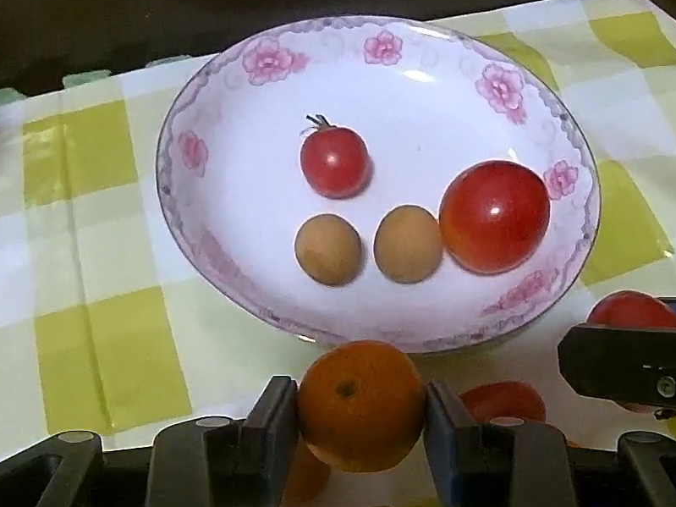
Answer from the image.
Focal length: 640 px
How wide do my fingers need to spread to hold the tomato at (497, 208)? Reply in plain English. roughly 4.2 cm
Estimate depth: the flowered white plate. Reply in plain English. Approximately 31.0 cm.
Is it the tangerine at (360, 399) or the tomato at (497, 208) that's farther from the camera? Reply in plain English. That would be the tomato.
